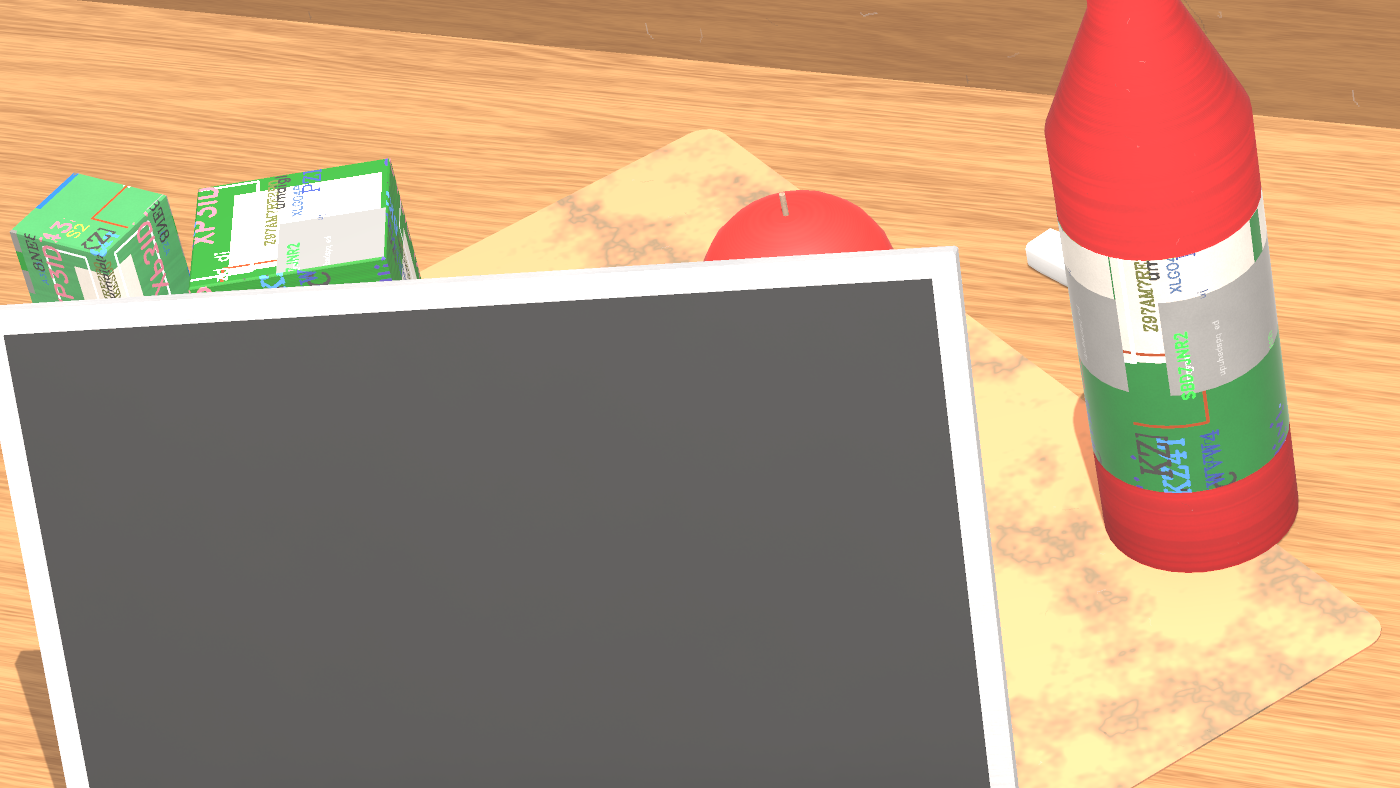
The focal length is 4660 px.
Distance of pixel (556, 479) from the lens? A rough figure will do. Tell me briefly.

166 cm, roughly.

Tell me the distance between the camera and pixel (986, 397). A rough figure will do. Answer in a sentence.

Its depth is about 189 cm.

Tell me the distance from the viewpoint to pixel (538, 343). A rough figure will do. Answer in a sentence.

I'd say 164 cm.

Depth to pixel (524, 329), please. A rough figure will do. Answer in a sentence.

Its depth is about 164 cm.

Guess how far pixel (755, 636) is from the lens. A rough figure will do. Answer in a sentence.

I'd say 167 cm.

